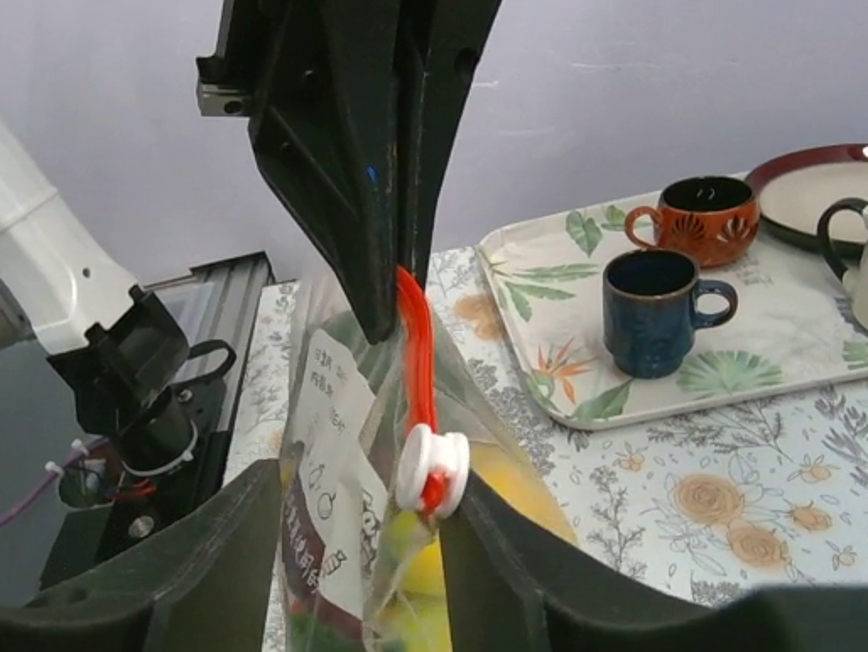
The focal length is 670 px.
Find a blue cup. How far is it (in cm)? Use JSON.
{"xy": [664, 309], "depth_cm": 44.8}
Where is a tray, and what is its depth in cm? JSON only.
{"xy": [769, 338], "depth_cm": 50.1}
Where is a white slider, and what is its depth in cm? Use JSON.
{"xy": [428, 470], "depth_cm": 12.4}
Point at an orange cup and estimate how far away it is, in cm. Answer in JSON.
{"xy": [701, 217], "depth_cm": 53.9}
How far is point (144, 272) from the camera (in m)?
0.814
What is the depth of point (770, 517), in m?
0.396
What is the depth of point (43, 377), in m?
0.708
